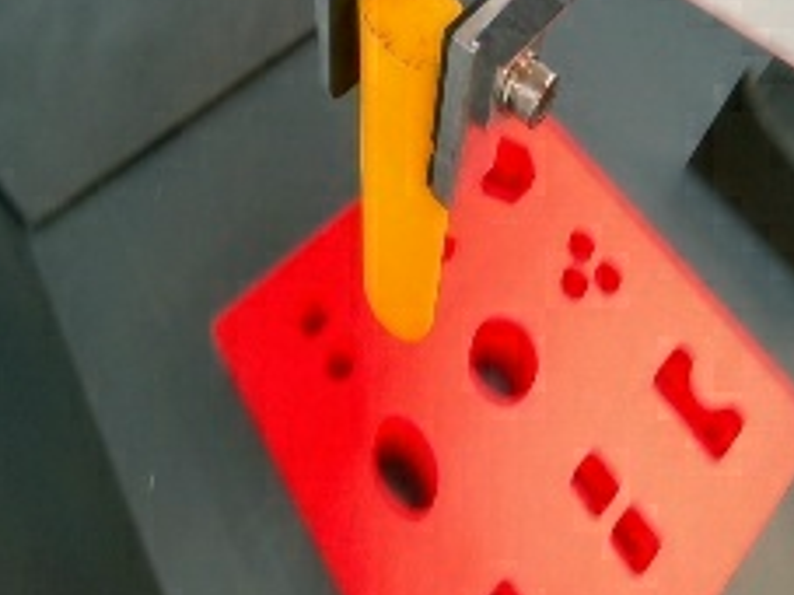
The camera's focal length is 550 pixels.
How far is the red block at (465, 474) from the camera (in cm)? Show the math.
Physical size ~ 23.2 cm
Edge pixels: (336, 582), (696, 282)
Size in the image = sqrt((696 - 336)**2 + (582 - 282)**2) = 469 px
Distance from the camera = focal length * physical size / size in the image = 550 * 23.2 / 469 = 27.2 cm
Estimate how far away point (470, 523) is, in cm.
25.8
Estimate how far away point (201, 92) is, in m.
0.414
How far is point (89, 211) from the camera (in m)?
0.386
